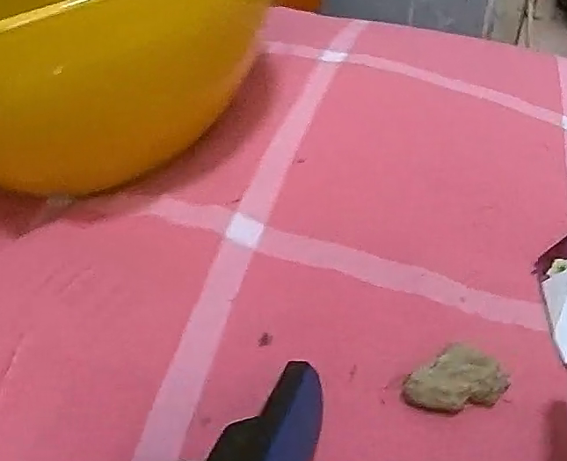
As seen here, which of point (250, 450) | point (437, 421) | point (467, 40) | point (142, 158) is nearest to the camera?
point (250, 450)

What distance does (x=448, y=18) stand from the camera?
0.592 m

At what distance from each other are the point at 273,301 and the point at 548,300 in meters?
0.077

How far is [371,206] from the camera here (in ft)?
0.531

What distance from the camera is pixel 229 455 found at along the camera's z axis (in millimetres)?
88

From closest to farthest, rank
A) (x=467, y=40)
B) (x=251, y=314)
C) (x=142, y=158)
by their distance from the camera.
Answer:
(x=251, y=314) < (x=142, y=158) < (x=467, y=40)

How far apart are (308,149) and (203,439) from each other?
3.95 inches

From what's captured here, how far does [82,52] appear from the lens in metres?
0.116

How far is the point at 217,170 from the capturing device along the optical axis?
0.562ft

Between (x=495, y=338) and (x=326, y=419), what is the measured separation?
0.165 feet

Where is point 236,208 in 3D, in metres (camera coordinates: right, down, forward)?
(-0.014, -0.007, 0.160)

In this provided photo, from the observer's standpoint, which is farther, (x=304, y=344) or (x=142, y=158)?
(x=142, y=158)

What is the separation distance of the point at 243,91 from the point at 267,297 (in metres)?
0.094

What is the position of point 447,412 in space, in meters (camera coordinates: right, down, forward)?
(0.037, 0.043, 0.117)

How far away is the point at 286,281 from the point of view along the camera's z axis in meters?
0.143

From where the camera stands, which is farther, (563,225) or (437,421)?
(563,225)

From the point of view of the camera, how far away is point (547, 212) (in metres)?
0.163

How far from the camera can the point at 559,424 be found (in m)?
0.112

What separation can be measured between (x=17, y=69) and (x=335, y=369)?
104mm

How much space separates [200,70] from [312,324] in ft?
0.246

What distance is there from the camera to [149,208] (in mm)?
160

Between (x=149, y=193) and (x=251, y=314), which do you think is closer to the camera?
(x=251, y=314)

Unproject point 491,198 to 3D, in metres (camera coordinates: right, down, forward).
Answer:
(0.067, -0.011, 0.166)
